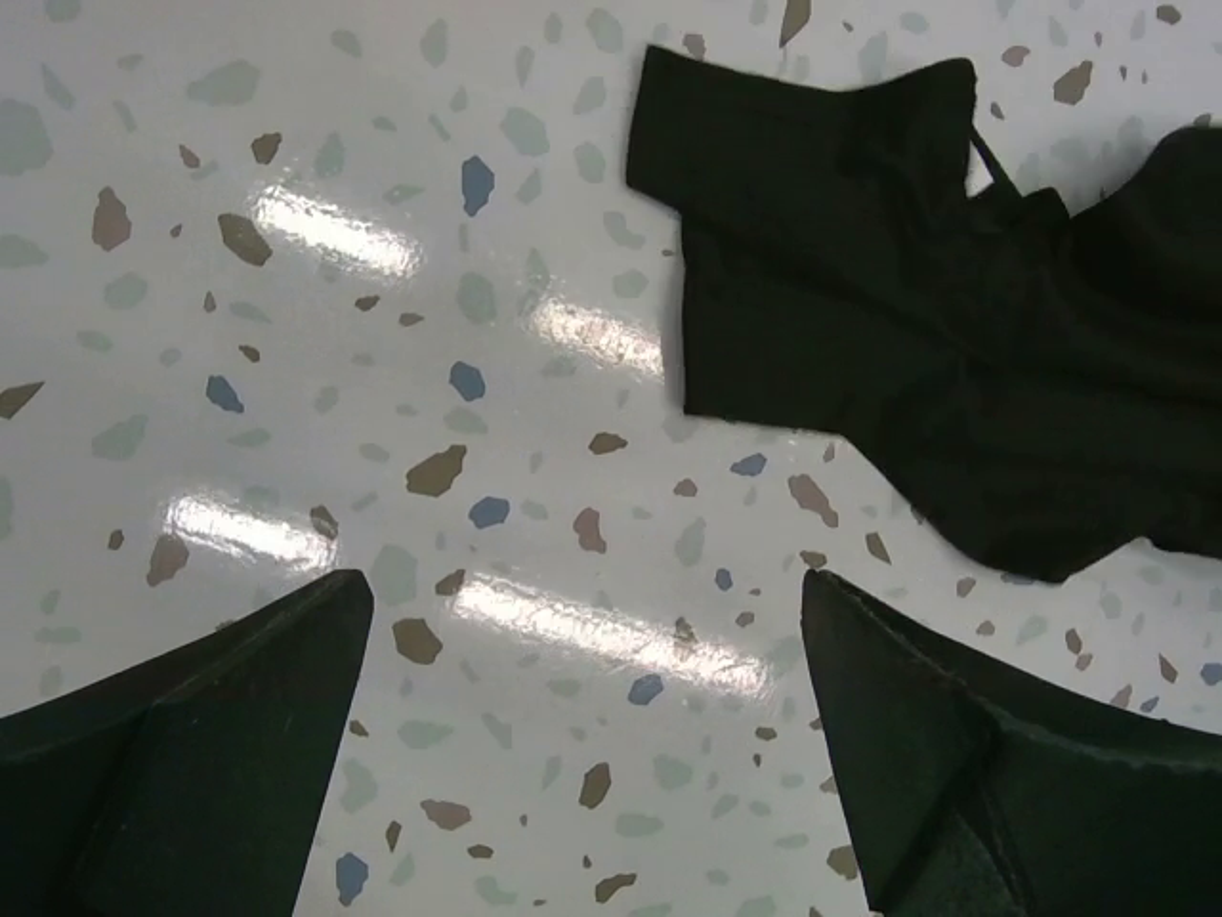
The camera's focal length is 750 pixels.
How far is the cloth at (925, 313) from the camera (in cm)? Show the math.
Actual size ≈ 18.6 cm
Endpoints: (918, 511), (935, 65)
Size in pixels = sqrt((935 - 918)^2 + (511 - 65)^2) = 446 px
Depth = focal length * actual size / size in pixels = 750 * 18.6 / 446 = 31.3 cm
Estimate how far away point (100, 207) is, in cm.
25.2
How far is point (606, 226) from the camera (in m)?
0.291
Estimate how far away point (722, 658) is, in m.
0.319
